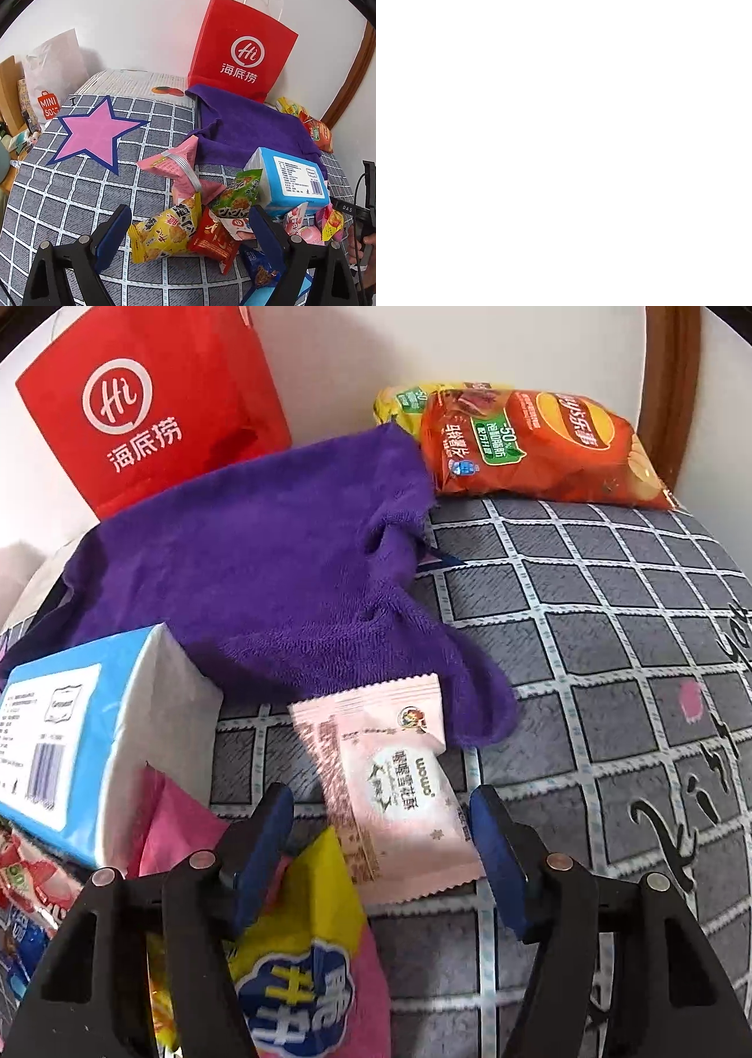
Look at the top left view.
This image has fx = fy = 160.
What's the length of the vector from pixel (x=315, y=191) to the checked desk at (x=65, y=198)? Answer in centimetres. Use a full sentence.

The Euclidean distance from pixel (x=315, y=191) to the checked desk at (x=65, y=198) measures 36.3 cm.

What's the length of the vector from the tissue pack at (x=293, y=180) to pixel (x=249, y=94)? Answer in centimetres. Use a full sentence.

The Euclidean distance from the tissue pack at (x=293, y=180) to pixel (x=249, y=94) measures 28.7 cm.

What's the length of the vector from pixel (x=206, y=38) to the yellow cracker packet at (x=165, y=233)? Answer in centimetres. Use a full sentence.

The Euclidean distance from pixel (x=206, y=38) to the yellow cracker packet at (x=165, y=233) measures 37.3 cm.

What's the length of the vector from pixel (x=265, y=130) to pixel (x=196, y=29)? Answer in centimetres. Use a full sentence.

The Euclidean distance from pixel (x=265, y=130) to pixel (x=196, y=29) measures 34.4 cm.

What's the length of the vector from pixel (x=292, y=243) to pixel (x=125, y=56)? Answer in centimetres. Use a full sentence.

The Euclidean distance from pixel (x=292, y=243) to pixel (x=125, y=56) measures 54.9 cm.

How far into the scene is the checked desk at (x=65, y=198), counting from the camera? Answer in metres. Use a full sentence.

The checked desk at (x=65, y=198) is at a depth of 0.151 m.

